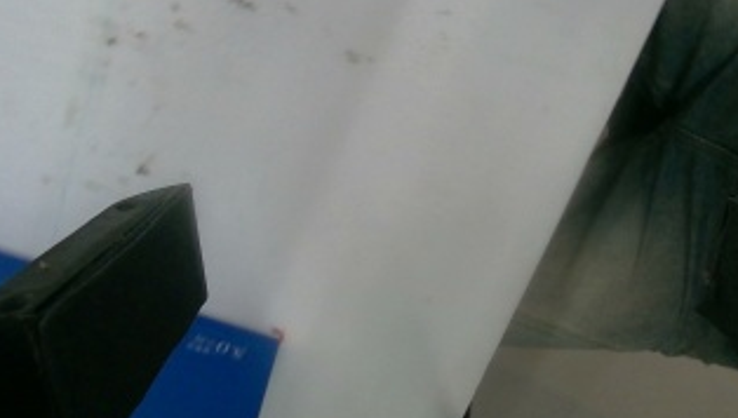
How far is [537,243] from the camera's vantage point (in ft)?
1.100

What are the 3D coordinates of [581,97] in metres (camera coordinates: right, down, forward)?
(0.133, -0.070, 0.308)

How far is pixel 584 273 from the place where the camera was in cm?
48.7

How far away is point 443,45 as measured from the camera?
0.976 ft

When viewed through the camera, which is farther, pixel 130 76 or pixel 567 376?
pixel 567 376

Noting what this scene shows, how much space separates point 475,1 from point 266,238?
7.62 inches

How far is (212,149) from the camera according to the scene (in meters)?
0.313

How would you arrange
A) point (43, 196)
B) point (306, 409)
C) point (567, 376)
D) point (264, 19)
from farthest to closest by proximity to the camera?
1. point (567, 376)
2. point (306, 409)
3. point (43, 196)
4. point (264, 19)

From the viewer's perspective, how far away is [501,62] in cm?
30.1

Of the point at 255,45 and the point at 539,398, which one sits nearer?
the point at 255,45

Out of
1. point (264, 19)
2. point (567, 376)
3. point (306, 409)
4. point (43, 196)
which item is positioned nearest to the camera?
point (264, 19)

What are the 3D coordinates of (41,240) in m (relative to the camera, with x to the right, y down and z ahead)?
(-0.202, 0.019, 0.328)

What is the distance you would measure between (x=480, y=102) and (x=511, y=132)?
0.092ft

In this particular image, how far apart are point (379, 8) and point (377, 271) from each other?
0.164 meters

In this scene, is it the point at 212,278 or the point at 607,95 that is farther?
the point at 212,278

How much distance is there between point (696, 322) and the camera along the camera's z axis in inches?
18.70

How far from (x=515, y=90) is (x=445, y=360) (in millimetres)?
190

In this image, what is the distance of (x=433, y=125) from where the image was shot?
1.022ft

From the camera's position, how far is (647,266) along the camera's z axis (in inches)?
18.72

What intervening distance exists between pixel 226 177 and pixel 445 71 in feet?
0.485

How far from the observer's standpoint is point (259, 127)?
0.310m

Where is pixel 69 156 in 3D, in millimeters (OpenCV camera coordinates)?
(-178, -32, 313)

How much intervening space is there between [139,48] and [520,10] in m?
0.222
